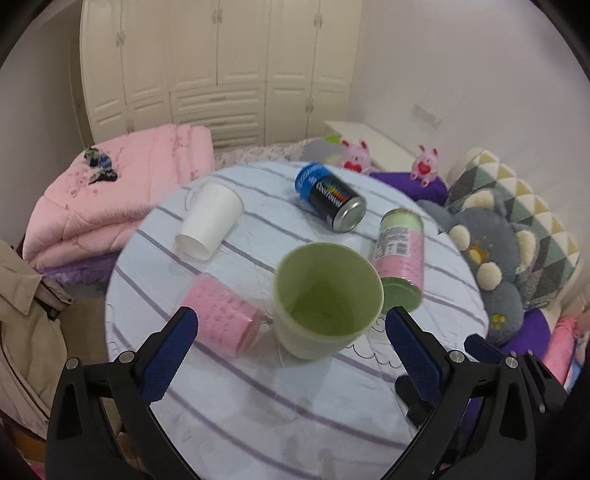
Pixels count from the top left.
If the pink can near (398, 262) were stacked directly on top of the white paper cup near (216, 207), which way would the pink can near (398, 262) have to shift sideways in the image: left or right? left
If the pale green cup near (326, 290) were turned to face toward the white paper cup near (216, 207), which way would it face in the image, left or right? left
